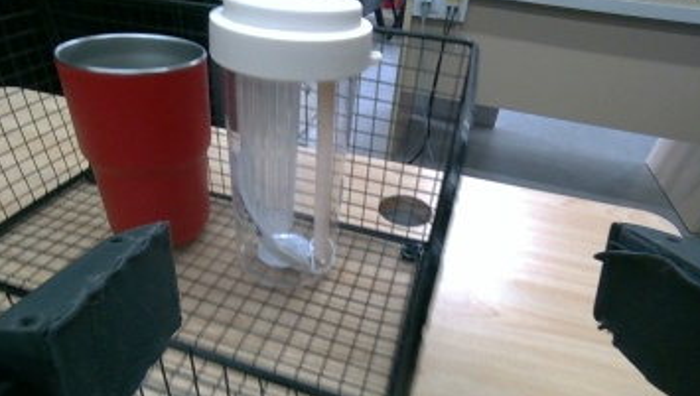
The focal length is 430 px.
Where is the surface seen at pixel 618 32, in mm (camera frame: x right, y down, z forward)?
(826, -510, 1322)

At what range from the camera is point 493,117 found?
7.198 ft

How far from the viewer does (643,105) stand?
141.8cm

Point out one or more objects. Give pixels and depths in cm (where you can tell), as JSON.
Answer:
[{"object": "basket wall", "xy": [436, 217]}, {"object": "bottle", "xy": [288, 121], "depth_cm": 21.9}]

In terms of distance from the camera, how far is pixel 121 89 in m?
0.238

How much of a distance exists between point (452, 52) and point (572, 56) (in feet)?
1.255

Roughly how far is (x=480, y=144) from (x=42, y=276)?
76.69 inches

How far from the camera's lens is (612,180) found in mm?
1832

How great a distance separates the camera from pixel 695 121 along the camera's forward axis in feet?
4.616

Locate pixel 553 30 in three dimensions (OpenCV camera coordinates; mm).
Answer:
(644, -531, 1365)

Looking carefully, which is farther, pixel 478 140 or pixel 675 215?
pixel 478 140

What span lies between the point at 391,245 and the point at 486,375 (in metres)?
0.124

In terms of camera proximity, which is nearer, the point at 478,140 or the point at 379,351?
the point at 379,351

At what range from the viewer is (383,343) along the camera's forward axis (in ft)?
0.878

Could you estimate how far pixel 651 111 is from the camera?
4.668ft

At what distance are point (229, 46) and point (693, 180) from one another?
1966 mm

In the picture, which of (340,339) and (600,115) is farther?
(600,115)

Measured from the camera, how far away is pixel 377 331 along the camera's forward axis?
27.5 cm
